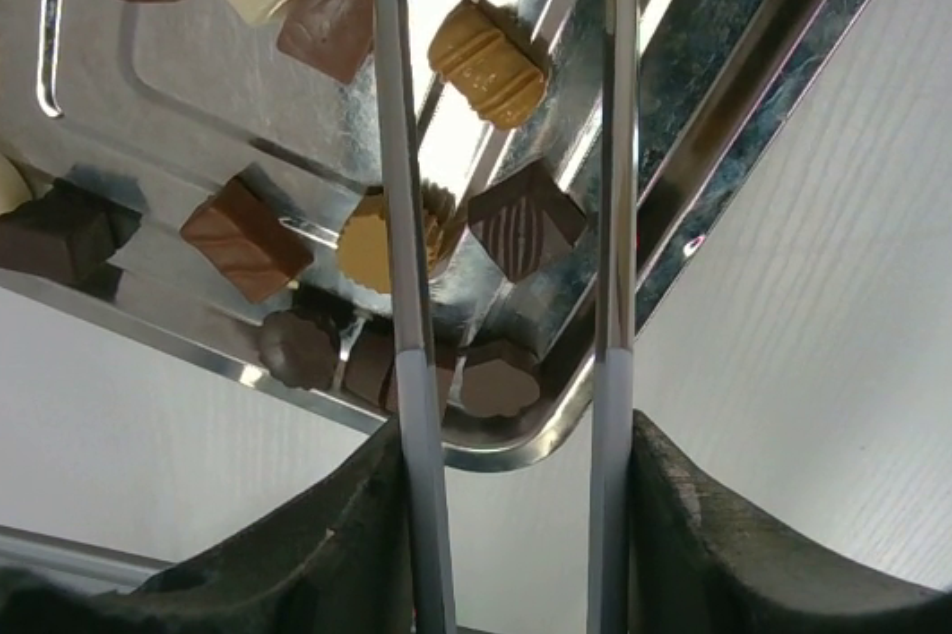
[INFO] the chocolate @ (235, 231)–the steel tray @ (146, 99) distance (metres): 0.046
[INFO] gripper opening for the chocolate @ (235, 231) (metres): 0.033
